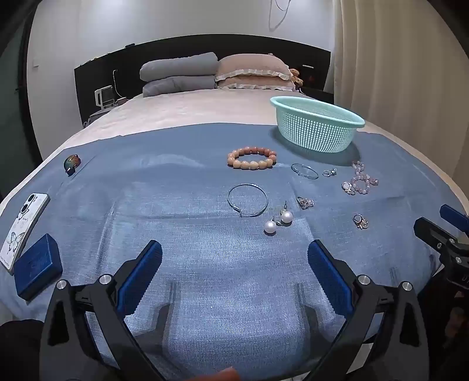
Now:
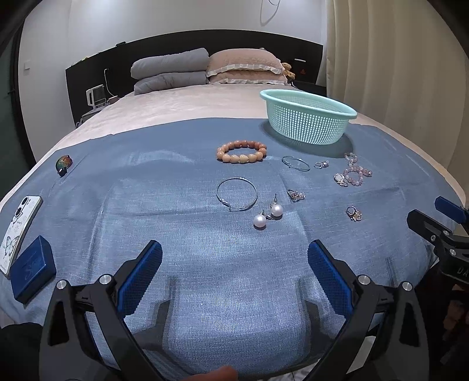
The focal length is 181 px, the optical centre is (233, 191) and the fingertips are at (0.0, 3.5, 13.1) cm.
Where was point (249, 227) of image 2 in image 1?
[260, 233]
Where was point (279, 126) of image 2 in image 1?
[289, 133]
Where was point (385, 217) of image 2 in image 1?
[391, 226]
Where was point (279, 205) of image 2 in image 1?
[288, 212]
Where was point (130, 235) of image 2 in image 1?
[141, 237]
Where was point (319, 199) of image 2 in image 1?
[328, 207]
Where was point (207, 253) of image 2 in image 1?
[218, 258]
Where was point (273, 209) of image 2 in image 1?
[283, 215]
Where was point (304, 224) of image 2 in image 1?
[312, 231]
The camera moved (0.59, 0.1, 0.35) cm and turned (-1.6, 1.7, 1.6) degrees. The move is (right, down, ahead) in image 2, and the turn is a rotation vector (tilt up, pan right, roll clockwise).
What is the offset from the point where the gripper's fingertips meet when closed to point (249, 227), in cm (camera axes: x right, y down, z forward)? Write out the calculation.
Match in image 1: (260, 233)
Lens distortion: small
Without the rotation = (260, 233) rotated by (1.6, -1.7, -1.6) degrees = (255, 227)
Parallax in x = 255 - 249 = 6 px, too small to triangulate
Estimated depth ≈ 16.2 cm
Right of the camera = (x - centre x) * depth / focal length = (249 - 233) * 16.2 / 181 = 1.4 cm
Down from the camera = (y - centre y) * depth / focal length = (227 - 191) * 16.2 / 181 = 3.2 cm
Offset = (right, down, depth) - fingertips = (1.4, 3.2, 16.2) - (0.0, 3.5, 13.1) = (1.4, -0.3, 3.1) cm
Between the fingers? no
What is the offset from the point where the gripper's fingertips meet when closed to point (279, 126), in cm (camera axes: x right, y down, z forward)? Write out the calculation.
Match in image 1: (289, 133)
Lens distortion: small
Without the rotation = (289, 133) rotated by (1.6, -1.7, -1.6) degrees = (282, 126)
Parallax in x = 282 - 279 = 3 px, too small to triangulate
Estimated depth ≈ 31.3 cm
Right of the camera ≈ 8.5 cm
Down from the camera ≈ -12.0 cm
Offset = (right, down, depth) - fingertips = (8.5, -12.0, 31.3) - (0.0, 3.5, 13.1) = (8.5, -15.5, 18.2) cm
Between the fingers? no
